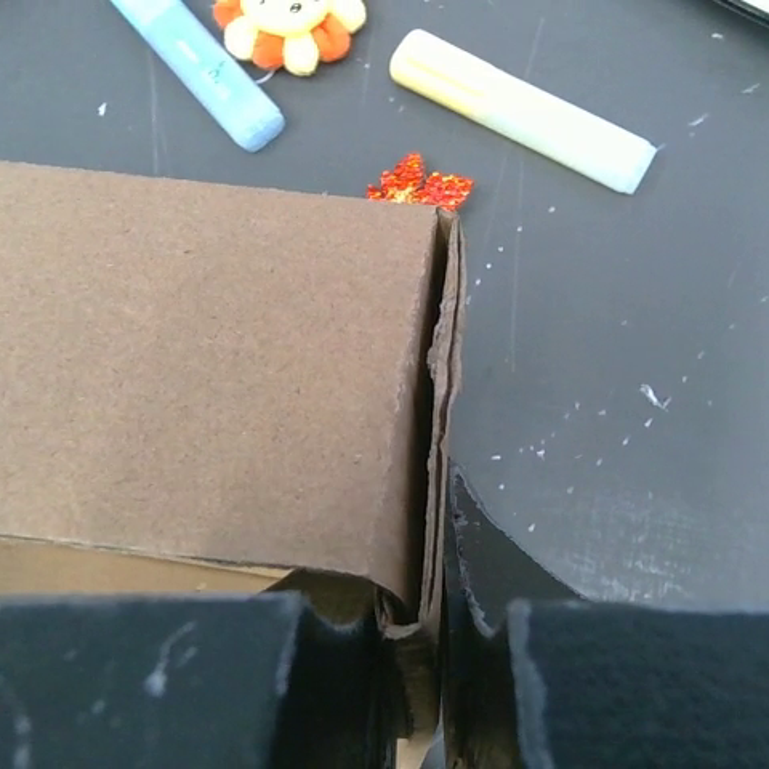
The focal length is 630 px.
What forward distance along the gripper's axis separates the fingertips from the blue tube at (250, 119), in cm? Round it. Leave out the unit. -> 18
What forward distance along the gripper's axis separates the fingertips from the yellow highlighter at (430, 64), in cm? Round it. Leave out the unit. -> 19
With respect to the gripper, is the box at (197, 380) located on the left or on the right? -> left
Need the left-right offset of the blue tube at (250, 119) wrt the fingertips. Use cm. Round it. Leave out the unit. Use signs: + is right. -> -8
